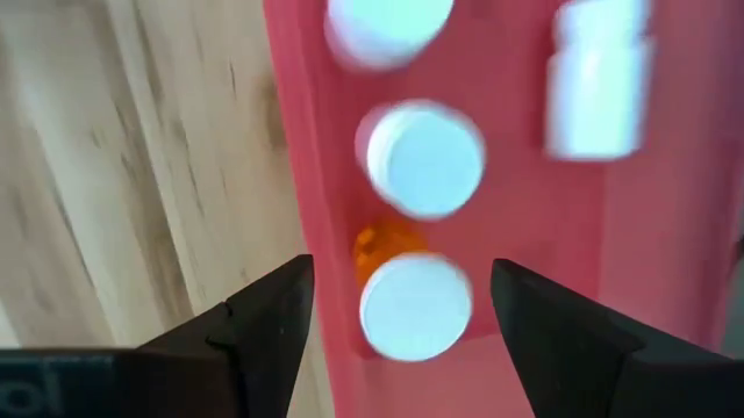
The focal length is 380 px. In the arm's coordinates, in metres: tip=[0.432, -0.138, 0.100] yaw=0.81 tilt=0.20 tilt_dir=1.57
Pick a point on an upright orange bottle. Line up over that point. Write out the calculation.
Upright orange bottle: pixel (415, 304)
Where the gripper would land: (367, 209)
Error right in the image ≈ 0.011 m
Error up in the image ≈ -0.024 m
Image right, in the arm's axes = (cos(yaw), sin(yaw)) = (cos(0.81), sin(0.81)) = (0.689, 0.724)
Image up, in the arm's axes = (-sin(yaw), cos(yaw)) = (-0.724, 0.689)
Move = error right × image right + error up × image up = 0.011 × (0.689, 0.724) + (-0.024) × (-0.724, 0.689) = (0.025, -0.009) m
New position = tip + move = (0.432, -0.138) + (0.025, -0.009) = (0.457, -0.147) m
Distance to move = √(0.025² + (-0.009)²) = 0.027 m
Already lined up (within 0.02 m)? 0.027 ≥ 0.02, so no
